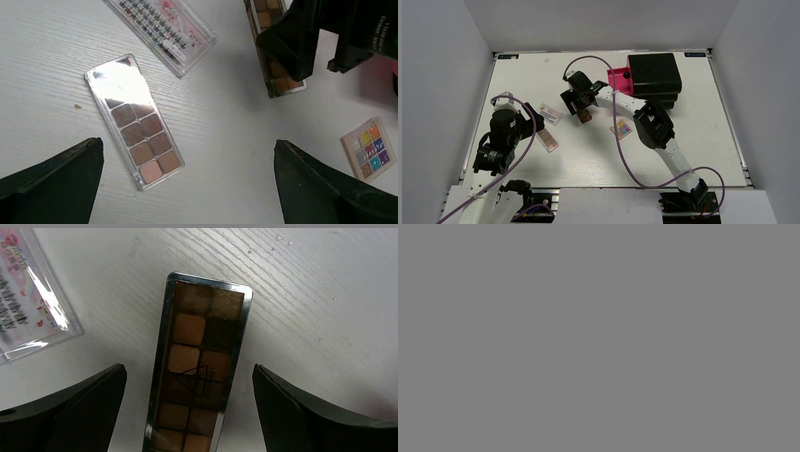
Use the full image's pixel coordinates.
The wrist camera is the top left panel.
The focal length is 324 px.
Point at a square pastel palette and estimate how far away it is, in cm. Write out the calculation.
Pixel: (368, 148)
Endpoints: (358, 127), (378, 175)
Apparent size = √((378 - 358)² + (175 - 127)²) = 52 px
Actual size ≈ 7.2 cm
Distance from the camera = focal length × actual size / apparent size = 324 × 7.2 / 52 = 44.9 cm
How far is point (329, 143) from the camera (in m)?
0.42
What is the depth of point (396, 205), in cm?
7.4
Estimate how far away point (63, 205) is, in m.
0.11
